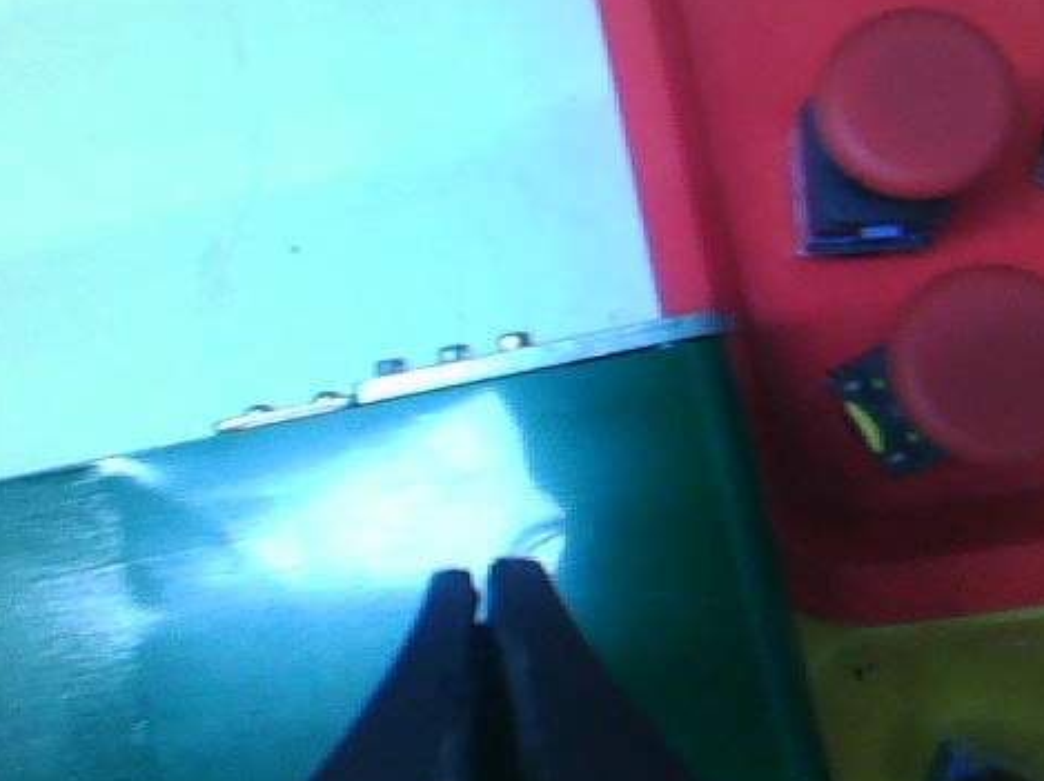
If one arm comes in from the left edge of the photo and another from the right, which arm is nearer to the red button located at column 916, row 99, left or right?
(A) right
(B) left
-> A
Which way should the red button located at column 916, row 99 slide to get farther from the centre of the photo, right or left?
(A) left
(B) right
-> B
